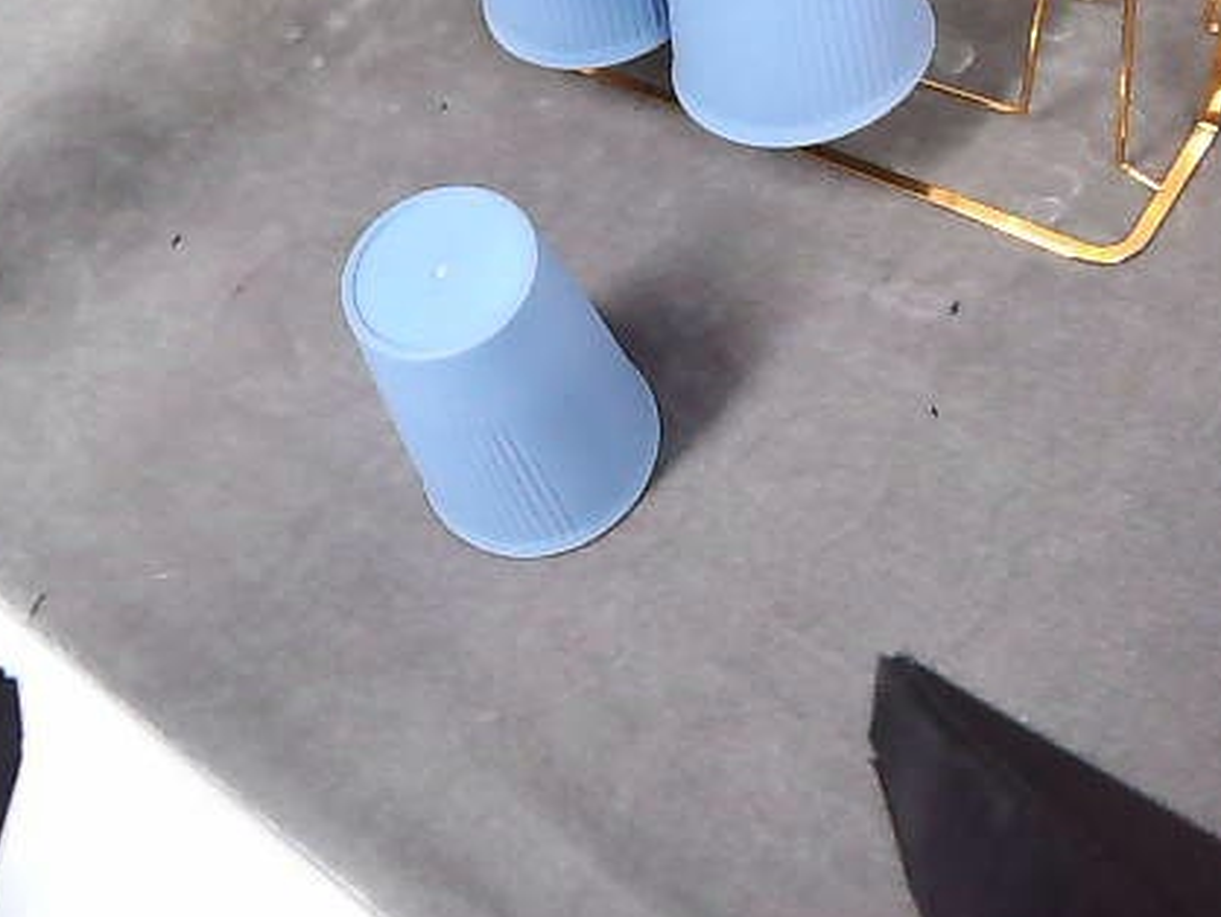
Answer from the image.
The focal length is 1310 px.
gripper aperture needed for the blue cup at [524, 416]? 2.6 inches
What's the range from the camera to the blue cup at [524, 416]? 14.4 inches
